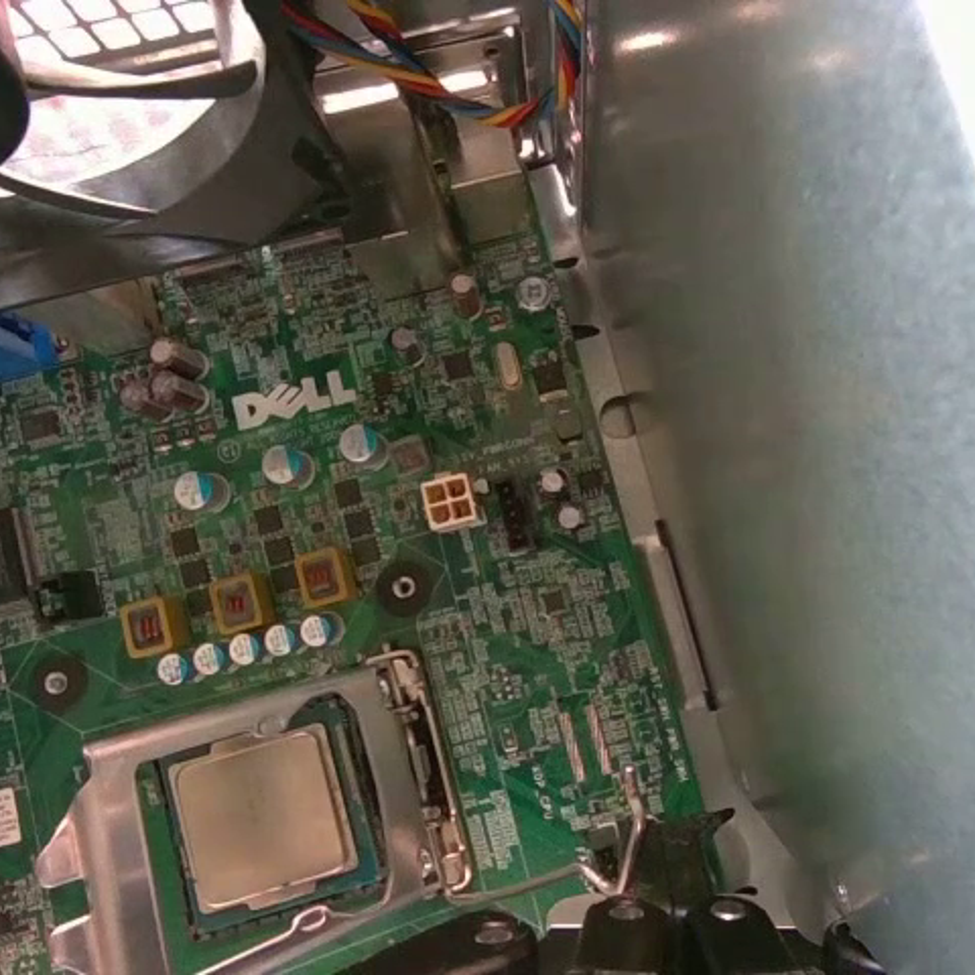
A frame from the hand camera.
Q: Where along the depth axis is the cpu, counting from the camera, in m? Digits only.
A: 0.161
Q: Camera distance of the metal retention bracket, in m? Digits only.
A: 0.156
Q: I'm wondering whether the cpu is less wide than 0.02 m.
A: Nope
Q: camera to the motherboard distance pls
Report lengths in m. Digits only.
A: 0.173
